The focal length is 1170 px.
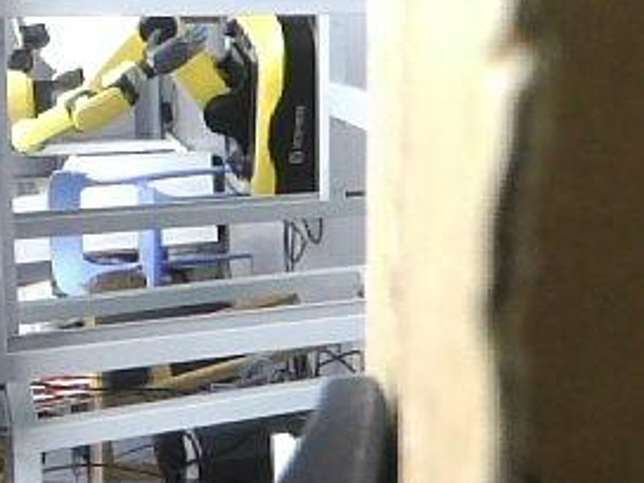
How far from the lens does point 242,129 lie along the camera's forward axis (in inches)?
137.15

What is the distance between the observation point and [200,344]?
6.558ft

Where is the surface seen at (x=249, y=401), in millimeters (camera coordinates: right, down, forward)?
(-130, 290, 2178)

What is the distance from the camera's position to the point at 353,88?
9.639 feet

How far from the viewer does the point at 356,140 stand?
3.090 metres

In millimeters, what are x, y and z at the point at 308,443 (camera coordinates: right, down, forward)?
(-1, 17, 102)

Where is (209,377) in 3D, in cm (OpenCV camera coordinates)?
(-22.7, 27.5, 243.1)

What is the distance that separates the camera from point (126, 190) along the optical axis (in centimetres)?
397.2

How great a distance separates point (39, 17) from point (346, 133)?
4.457ft

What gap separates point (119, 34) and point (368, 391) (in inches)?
132.84

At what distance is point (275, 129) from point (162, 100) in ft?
5.517

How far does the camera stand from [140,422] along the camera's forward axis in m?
2.065

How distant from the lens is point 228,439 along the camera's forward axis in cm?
228.6

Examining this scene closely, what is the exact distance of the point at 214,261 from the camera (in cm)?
410.6

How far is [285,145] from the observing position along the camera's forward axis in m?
3.354
